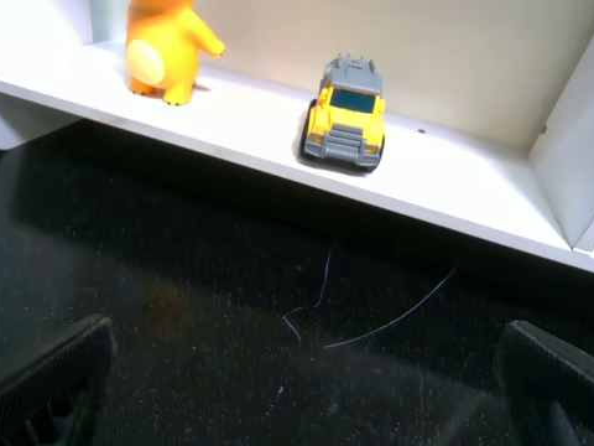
Question: What depth does the camera see the spot at (x=119, y=176) at?
A. 9.0 in
B. 16.7 in
Answer: B.

Question: From this vantage point, how far off is the spot at (x=204, y=203)?
A. 28.7 in
B. 16.1 in
Answer: B.

Question: Can you tell me whether the spot at (x=567, y=419) or the spot at (x=102, y=41) is closer to the camera?
A. the spot at (x=567, y=419)
B. the spot at (x=102, y=41)
Answer: A.

Question: Who's farther from the camera here, the spot at (x=358, y=87) or the spot at (x=212, y=197)?
A. the spot at (x=358, y=87)
B. the spot at (x=212, y=197)
Answer: B.

Question: does the spot at (x=128, y=311) exceed 20 in in distance from the camera
A. Yes
B. No
Answer: B.

Question: How long would a straight line from the spot at (x=567, y=419) to the spot at (x=119, y=176) be?
A. 17.0 in
B. 26.2 in
C. 40.4 in
D. 62.3 in
Answer: A.

